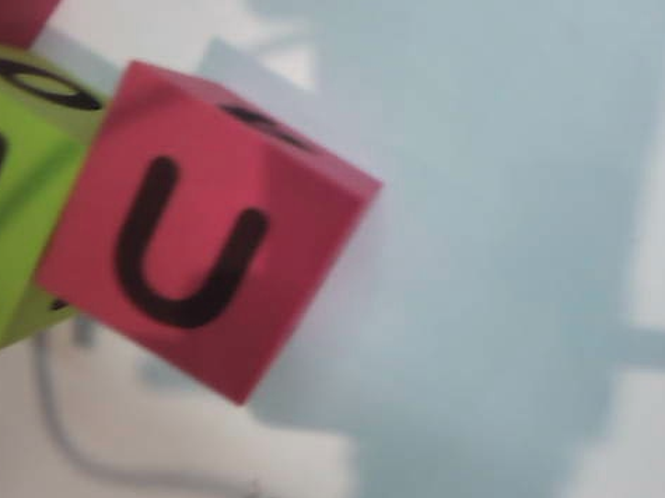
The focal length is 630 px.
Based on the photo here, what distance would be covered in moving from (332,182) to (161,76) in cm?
3.7

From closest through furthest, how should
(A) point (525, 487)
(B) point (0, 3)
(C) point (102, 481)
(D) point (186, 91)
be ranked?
1. (D) point (186, 91)
2. (B) point (0, 3)
3. (A) point (525, 487)
4. (C) point (102, 481)

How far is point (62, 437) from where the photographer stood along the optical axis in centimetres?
19.1

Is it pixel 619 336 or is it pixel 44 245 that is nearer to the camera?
pixel 44 245

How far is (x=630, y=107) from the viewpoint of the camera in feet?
0.503

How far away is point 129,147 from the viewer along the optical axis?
0.120 metres

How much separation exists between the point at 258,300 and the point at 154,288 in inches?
0.83

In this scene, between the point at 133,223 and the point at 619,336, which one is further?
the point at 619,336

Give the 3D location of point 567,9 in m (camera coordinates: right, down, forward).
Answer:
(0.055, -0.056, 0.152)

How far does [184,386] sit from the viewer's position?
0.598ft

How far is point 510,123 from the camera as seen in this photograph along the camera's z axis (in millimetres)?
158

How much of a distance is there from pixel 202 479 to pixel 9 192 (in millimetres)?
103

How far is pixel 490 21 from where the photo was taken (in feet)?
0.508

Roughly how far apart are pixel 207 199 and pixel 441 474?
106 millimetres

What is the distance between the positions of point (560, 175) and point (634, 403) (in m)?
0.062

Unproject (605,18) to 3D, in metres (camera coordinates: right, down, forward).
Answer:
(0.063, -0.053, 0.151)

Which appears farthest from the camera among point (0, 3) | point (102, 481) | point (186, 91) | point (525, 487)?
point (102, 481)

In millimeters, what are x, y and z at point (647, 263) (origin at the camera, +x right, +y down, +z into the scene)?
(77, 4, 158)

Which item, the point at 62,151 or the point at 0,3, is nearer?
the point at 62,151

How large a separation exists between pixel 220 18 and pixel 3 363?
0.392 ft

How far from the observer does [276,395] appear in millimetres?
178

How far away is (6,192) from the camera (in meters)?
0.127

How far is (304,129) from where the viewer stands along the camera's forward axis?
6.51 inches
